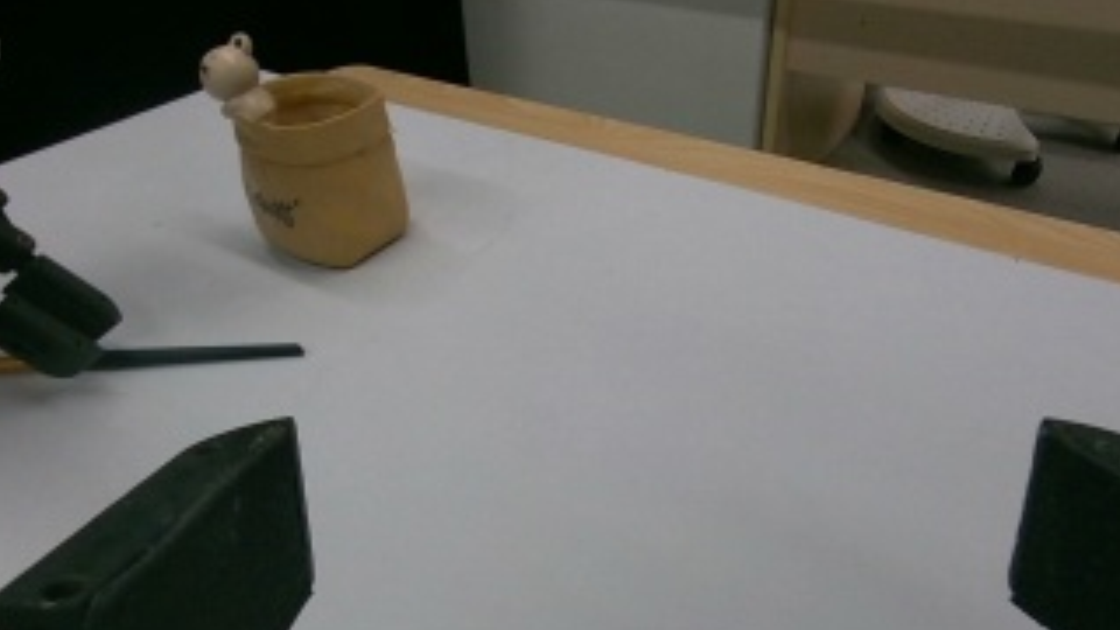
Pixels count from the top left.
**Question:** Would a ruler show the cup near (320, 169) as wider than 3.7 cm? Yes or no?
**Answer:** Yes.

**Question:** Estimate the distance between the camera and the cup near (320, 169). In centimeters, please. Number only.
**Answer:** 36

